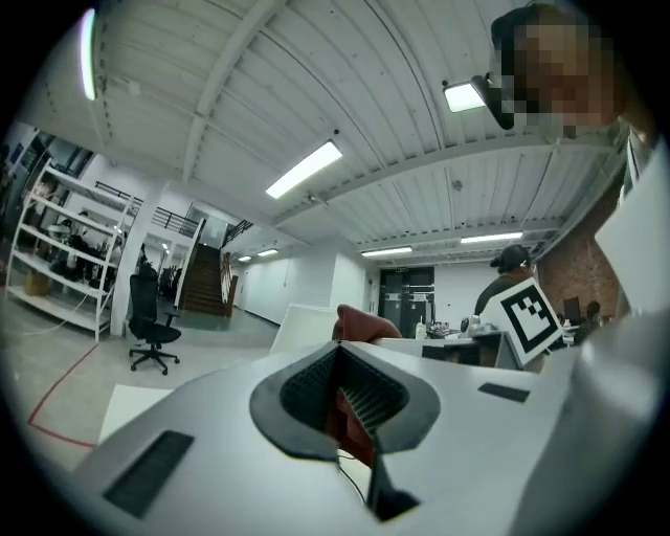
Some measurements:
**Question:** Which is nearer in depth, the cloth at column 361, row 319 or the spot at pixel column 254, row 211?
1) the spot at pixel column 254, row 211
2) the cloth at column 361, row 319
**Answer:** 2

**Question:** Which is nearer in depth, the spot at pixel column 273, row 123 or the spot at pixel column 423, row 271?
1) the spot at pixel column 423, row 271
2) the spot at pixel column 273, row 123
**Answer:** 2

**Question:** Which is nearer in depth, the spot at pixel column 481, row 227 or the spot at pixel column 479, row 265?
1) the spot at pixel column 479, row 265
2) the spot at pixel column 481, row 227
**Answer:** 2

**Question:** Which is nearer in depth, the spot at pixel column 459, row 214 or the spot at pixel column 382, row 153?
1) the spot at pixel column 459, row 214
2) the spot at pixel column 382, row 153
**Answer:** 2

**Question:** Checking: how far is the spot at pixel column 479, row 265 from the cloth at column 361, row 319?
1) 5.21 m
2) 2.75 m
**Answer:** 1

